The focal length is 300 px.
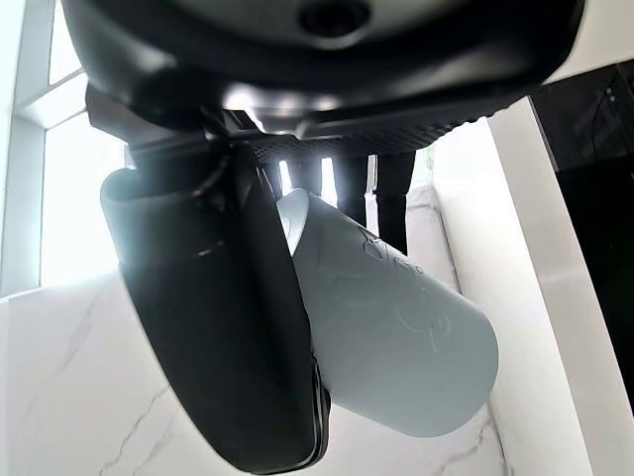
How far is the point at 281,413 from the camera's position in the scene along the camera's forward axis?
0.228 ft

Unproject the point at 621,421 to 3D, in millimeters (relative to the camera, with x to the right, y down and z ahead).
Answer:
(230, 132, 222)

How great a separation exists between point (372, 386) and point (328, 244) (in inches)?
1.97

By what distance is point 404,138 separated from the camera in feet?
0.257

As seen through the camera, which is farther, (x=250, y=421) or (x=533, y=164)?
(x=533, y=164)

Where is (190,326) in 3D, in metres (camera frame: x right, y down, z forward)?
(-0.025, 0.016, 0.060)

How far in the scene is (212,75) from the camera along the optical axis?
0.148 ft

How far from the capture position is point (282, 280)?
2.79 inches

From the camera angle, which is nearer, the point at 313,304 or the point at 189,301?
the point at 189,301

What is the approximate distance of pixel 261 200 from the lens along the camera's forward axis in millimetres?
65

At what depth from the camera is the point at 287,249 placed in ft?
0.245

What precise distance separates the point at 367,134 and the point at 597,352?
28.7 cm

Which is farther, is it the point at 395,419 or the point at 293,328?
the point at 395,419

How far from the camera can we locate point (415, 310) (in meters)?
0.107

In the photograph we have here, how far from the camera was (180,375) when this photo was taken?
67 millimetres

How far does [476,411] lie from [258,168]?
121 millimetres

